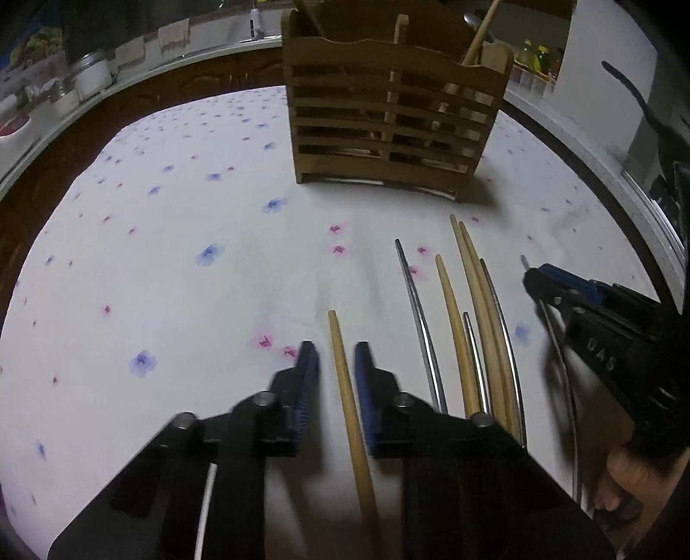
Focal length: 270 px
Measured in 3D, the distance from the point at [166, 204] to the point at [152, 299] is 9.5 centimeters.
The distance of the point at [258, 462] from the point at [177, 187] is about 23.1 centimeters.
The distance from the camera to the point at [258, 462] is 5.1 centimeters.
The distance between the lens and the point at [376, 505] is 8.5 centimeters.
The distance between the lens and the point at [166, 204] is 18.6 centimeters.
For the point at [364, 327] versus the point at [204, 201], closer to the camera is the point at [364, 327].
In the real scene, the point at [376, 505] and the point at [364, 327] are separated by 8.9 centimeters, point to point.
